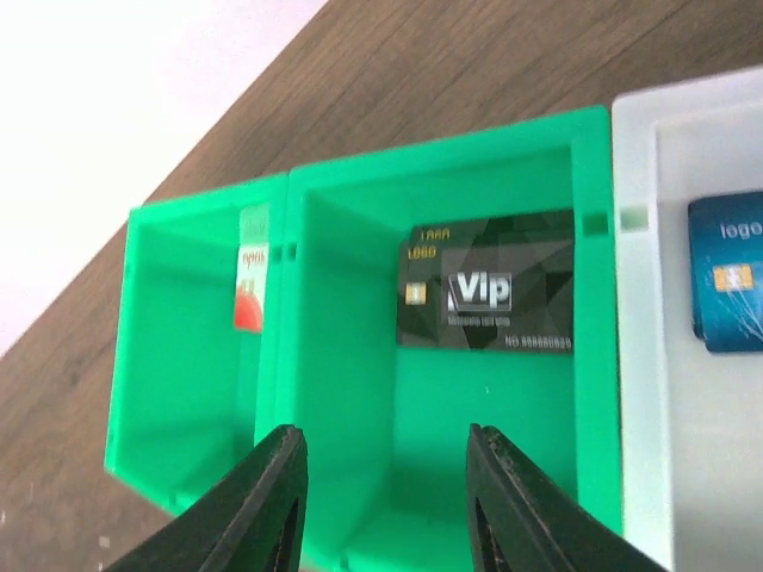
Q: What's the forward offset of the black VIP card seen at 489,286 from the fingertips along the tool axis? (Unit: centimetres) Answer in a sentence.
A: Only counting the approach direction, the black VIP card seen at 489,286 is forward of the fingertip plane by 12.0 centimetres.
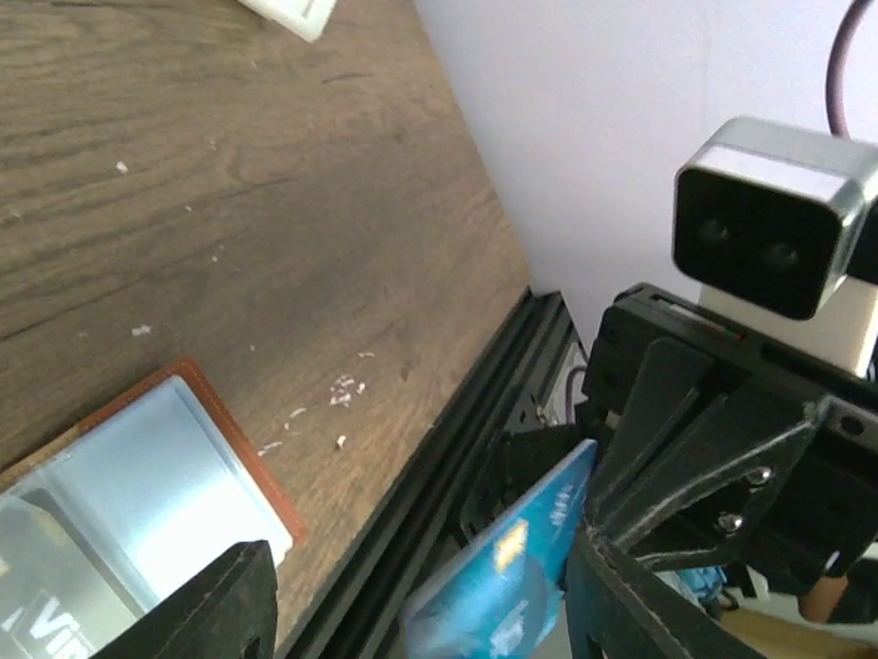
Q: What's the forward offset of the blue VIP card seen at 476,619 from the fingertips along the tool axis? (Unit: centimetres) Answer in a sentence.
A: Only counting the approach direction, the blue VIP card seen at 476,619 is forward of the fingertip plane by 1.1 centimetres.
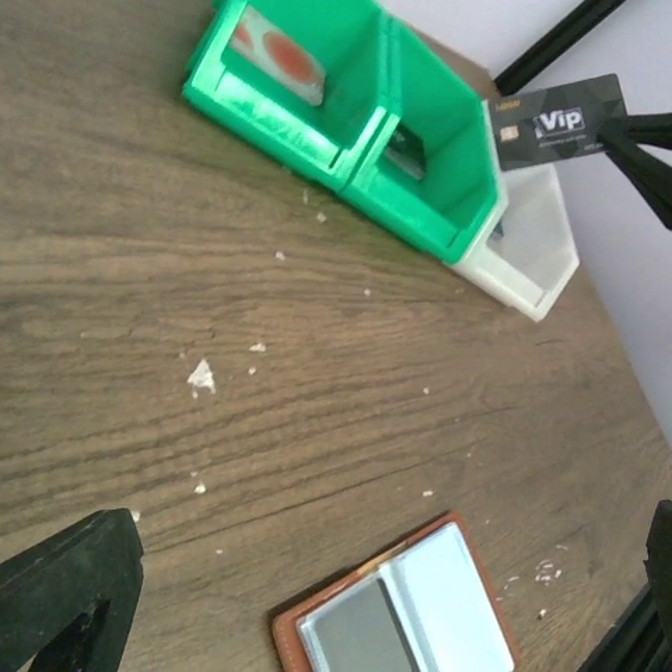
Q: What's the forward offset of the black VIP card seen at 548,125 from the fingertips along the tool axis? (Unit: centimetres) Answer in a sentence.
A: Only counting the approach direction, the black VIP card seen at 548,125 is forward of the fingertip plane by 31.0 centimetres.
